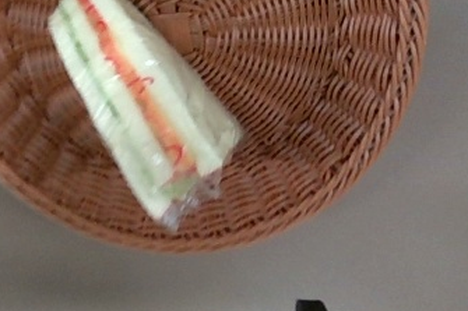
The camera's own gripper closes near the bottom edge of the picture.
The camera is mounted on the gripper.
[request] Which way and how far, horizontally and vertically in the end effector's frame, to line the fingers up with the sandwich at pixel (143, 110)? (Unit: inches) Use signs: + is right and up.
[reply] [-0.3, 1.7]
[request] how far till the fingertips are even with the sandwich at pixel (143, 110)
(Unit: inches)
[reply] 5.3
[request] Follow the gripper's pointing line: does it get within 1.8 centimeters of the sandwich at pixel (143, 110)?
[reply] no
